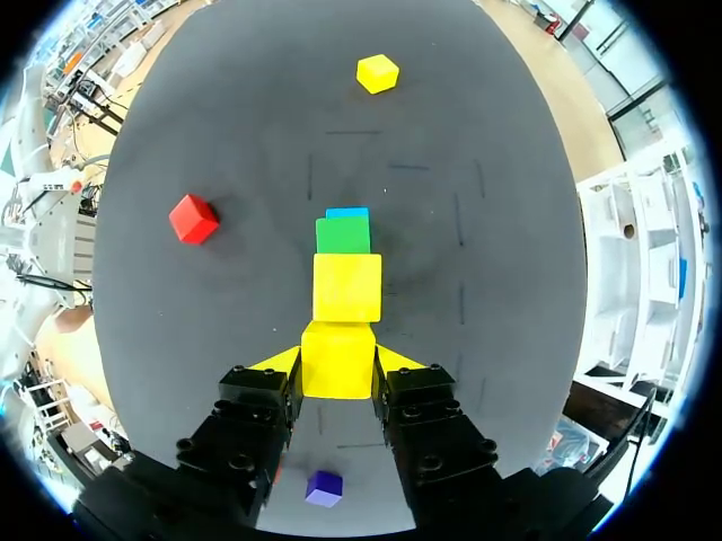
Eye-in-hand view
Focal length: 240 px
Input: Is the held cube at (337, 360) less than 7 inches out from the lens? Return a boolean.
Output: true
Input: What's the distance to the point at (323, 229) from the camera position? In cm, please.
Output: Its depth is about 13.5 centimetres.
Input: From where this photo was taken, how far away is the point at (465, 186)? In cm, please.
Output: That's 19.6 centimetres.
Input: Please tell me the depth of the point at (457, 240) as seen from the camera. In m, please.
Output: I'd say 0.194 metres.
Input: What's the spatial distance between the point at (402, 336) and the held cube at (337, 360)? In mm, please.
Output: My estimate is 111 millimetres.
